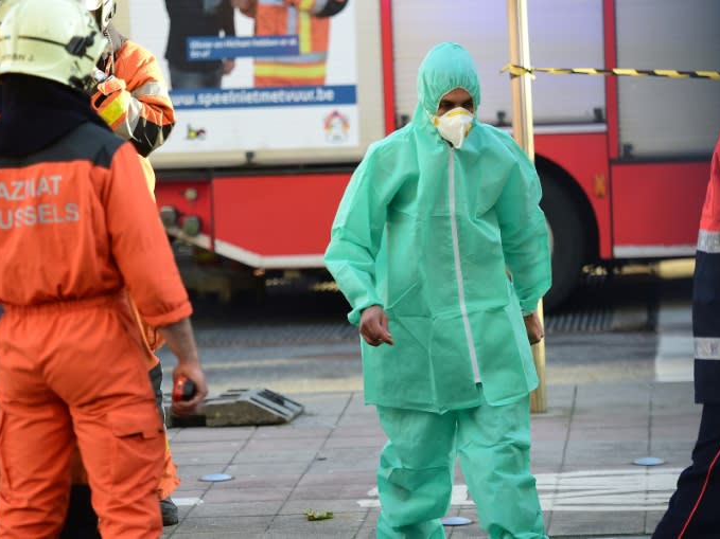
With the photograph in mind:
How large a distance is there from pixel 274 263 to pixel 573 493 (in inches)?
417

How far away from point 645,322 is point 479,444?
1227 cm

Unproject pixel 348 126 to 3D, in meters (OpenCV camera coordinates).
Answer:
(-0.08, -0.96, 22.48)

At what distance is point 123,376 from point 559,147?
1447 cm

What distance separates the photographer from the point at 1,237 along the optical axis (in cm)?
793

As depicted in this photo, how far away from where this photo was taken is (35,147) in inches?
312

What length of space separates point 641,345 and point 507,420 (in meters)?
10.3

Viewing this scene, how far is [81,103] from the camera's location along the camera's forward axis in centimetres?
815

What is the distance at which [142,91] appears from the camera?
11494 mm

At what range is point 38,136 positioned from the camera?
7.94 metres

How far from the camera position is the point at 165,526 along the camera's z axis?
1195cm

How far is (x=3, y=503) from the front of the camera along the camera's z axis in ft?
26.6

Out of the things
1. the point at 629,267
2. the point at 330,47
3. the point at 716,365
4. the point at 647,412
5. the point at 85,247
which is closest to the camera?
the point at 85,247

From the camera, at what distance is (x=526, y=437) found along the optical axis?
9921 mm

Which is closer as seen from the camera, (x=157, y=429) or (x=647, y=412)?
(x=157, y=429)

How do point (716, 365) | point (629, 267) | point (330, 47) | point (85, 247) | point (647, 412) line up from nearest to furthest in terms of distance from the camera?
point (85, 247), point (716, 365), point (647, 412), point (330, 47), point (629, 267)

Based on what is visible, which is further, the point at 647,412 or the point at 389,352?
the point at 647,412

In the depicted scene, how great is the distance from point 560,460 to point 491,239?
147 inches

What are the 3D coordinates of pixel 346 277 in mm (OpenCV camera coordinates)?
(-40, 25, 9813)

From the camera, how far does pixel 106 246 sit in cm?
793

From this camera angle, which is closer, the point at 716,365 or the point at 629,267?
the point at 716,365

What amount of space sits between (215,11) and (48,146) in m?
14.4

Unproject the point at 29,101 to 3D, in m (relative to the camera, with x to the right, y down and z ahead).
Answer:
(-0.79, -0.40, 8.02)
